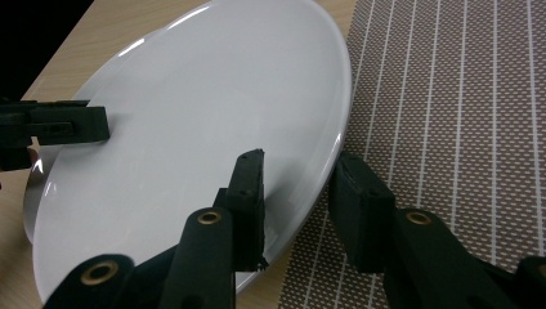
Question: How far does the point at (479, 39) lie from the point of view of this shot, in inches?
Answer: It's about 5.5 in away.

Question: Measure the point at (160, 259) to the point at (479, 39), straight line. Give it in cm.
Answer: 17.2 cm or so.

